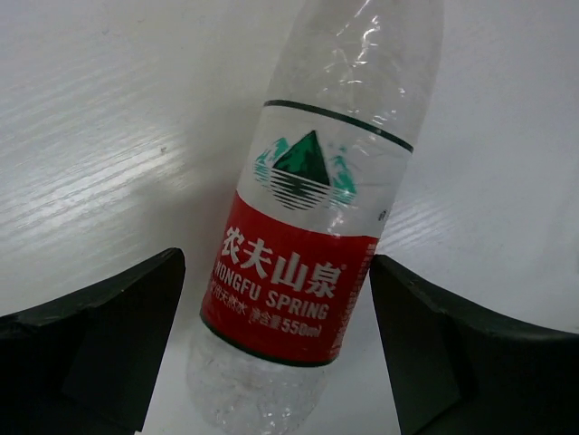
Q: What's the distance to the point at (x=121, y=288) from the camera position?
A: about 10.0 cm
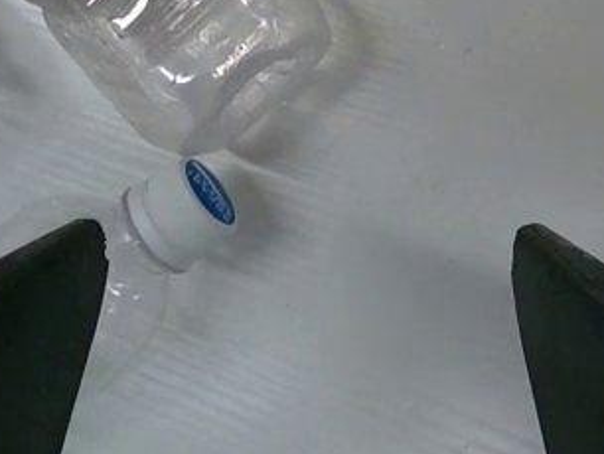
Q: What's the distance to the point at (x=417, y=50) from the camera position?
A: about 25.4 cm
